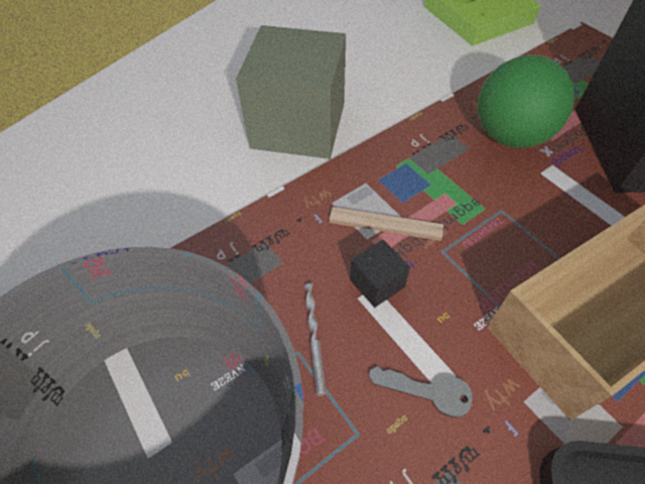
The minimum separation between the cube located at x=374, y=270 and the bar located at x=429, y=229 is 21 millimeters.
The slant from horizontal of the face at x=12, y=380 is 80 degrees.
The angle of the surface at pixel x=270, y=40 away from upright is 90 degrees.
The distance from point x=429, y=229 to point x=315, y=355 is 101 millimeters.
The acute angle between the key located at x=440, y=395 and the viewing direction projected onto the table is 72 degrees.
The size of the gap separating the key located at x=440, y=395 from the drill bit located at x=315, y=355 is 22 millimeters.
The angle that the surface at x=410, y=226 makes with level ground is 2 degrees.
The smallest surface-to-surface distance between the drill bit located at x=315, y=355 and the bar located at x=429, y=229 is 45 millimeters.
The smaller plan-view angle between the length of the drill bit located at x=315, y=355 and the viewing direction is 5 degrees.
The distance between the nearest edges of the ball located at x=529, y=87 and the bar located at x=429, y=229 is 72 millimeters.
